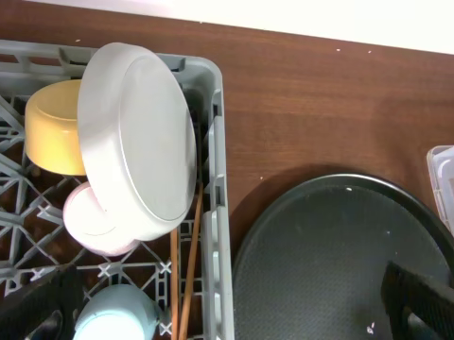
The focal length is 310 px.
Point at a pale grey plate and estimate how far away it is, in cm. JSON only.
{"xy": [140, 156], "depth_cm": 23.9}
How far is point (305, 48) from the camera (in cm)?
50.8
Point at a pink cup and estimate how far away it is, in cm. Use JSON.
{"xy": [94, 227], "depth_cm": 26.0}
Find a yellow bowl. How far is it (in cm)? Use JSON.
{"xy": [52, 127], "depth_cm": 27.2}
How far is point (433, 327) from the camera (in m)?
0.07
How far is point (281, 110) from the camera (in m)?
0.47
